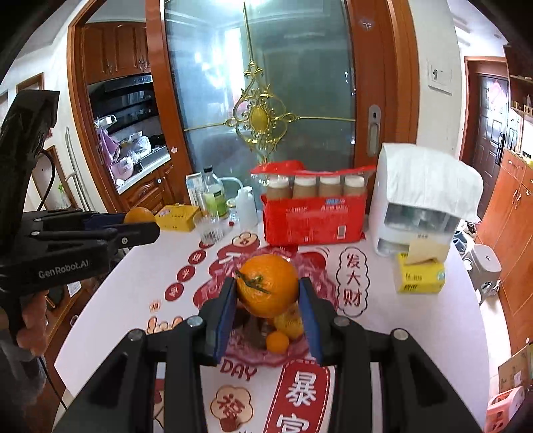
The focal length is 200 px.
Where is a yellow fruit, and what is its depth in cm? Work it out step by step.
Location: (267, 280)
Edges: (263, 254), (272, 318)
Apparent size = sqrt((272 - 263)**2 + (318 - 254)**2) = 65 px
Actual size ~ 3.8 cm
Distance = focal length * actual size / apparent size = 200 * 3.8 / 65 = 11.7 cm
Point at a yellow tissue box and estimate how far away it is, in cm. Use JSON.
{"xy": [175, 217], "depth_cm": 68.5}
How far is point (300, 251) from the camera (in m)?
0.558
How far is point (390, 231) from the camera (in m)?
0.427
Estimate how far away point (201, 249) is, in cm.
60.6
